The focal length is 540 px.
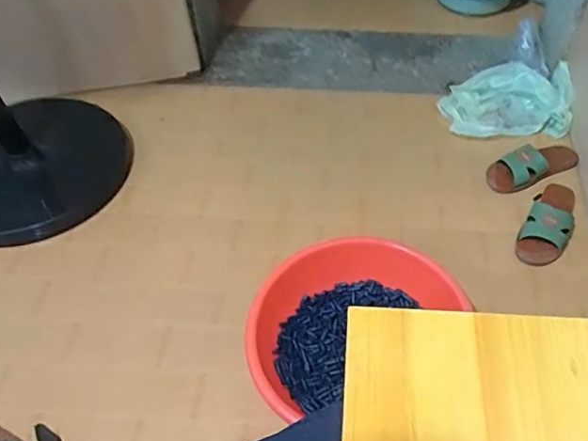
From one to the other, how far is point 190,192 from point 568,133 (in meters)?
0.878

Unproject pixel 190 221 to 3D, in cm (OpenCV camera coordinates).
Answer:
(-20.8, 0.3, 112.9)

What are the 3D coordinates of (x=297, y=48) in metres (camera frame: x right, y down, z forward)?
(0.013, -0.450, 1.437)

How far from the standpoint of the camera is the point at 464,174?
1.182 metres

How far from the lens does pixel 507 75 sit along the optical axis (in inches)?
50.75

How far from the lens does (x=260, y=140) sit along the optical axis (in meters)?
1.292

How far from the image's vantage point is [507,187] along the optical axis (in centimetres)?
112.7

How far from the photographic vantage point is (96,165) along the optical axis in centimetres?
117.2

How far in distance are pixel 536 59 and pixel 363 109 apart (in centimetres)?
45.7

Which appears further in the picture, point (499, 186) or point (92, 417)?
point (499, 186)

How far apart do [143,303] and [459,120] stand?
0.792 meters

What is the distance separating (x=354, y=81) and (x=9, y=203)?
33.25 inches

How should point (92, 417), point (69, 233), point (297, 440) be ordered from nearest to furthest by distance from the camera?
point (297, 440) → point (92, 417) → point (69, 233)

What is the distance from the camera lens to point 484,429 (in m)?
0.343

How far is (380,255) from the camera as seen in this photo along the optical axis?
3.023ft

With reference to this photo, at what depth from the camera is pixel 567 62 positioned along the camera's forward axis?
1.265 metres

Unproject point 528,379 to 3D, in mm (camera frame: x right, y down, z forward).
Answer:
(164, 111, 362)

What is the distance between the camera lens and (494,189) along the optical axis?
113.9 centimetres

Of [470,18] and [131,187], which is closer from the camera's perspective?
[131,187]

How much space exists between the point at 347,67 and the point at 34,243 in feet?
2.783

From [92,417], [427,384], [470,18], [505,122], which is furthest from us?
[470,18]

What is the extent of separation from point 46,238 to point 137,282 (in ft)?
0.701

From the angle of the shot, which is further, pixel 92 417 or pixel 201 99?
pixel 201 99
